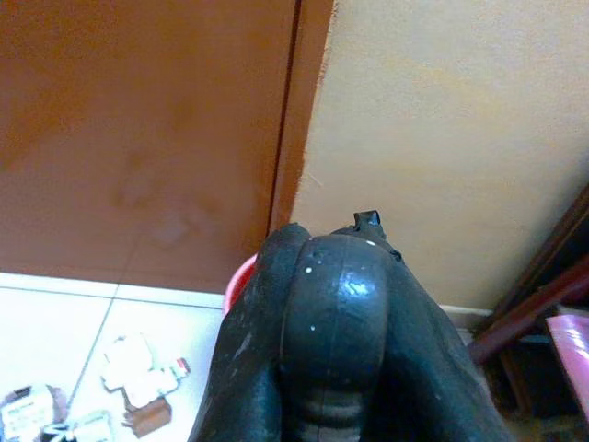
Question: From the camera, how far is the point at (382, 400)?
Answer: 61 millimetres

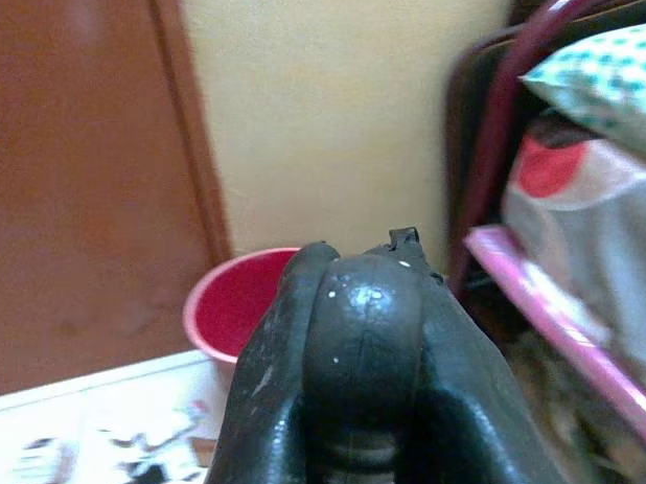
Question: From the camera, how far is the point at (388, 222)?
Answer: 900 millimetres

